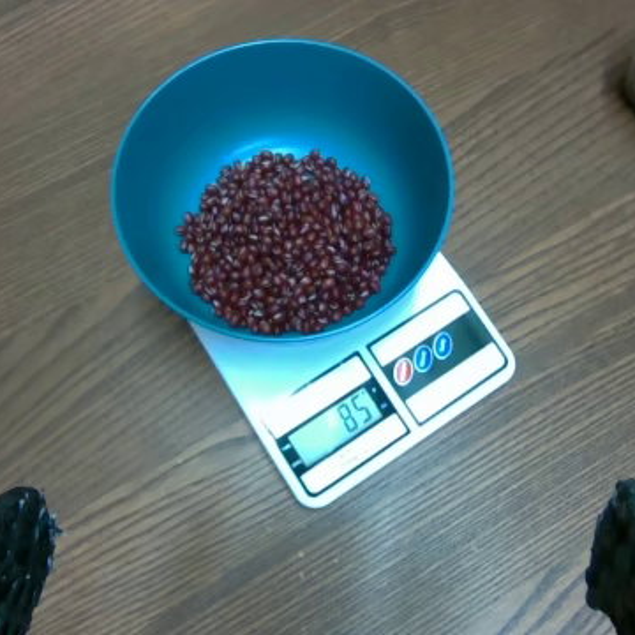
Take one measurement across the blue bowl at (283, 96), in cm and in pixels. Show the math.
True size ~ 16.7 cm
Edge pixels: (112, 189), (454, 189)
Size in pixels = 454 - 112 = 342 px
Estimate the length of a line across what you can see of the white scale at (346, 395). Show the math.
True size ~ 15.1 cm
Edge pixels: (250, 423), (464, 286)
Size in pixels = sqrt((464 - 250)**2 + (423 - 286)**2) = 254 px
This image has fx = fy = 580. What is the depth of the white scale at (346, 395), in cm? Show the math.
Depth = focal length * true size / size in pixels = 580 * 15.1 / 254 = 34.5 cm
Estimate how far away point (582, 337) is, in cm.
36.3
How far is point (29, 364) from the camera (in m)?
0.354
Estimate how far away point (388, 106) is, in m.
0.314
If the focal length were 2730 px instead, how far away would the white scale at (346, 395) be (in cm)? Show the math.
Depth = focal length * true size / size in pixels = 2730 * 15.1 / 254 = 162.3 cm
